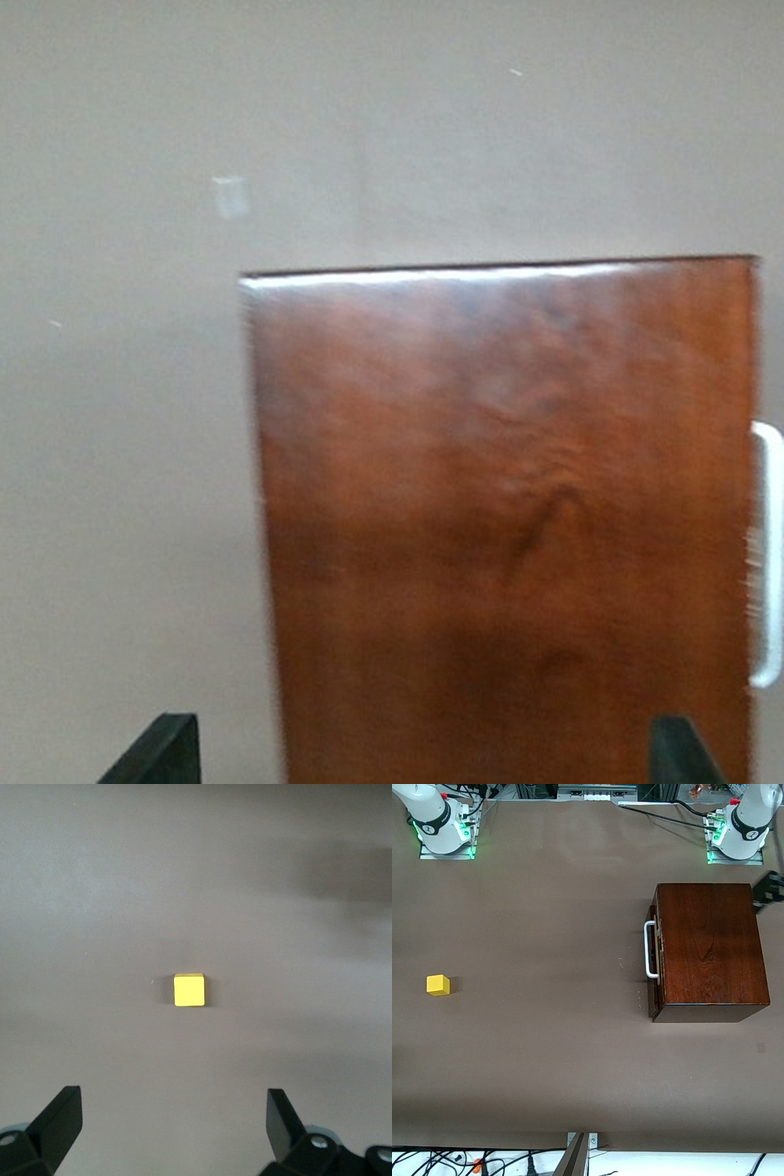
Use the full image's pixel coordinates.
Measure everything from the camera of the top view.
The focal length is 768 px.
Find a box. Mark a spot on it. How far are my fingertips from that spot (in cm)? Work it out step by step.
Where the fingertips would meet: at (425, 734), depth ≈ 16.4 cm
Box: at (508, 574), depth ≈ 39.8 cm
Ahead = object depth − fingertip depth = 39.8 − 16.4 = 23.4 cm
Right of the fingertips ≈ 2.8 cm
Down from the fingertips ≈ 0.4 cm
Total distance = √(ahead² + right² + down²) = √(23.4² + 2.8² + 0.4²) = 23.6 cm
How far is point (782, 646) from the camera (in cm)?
62.9
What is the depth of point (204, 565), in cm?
60.5
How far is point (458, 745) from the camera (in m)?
0.410
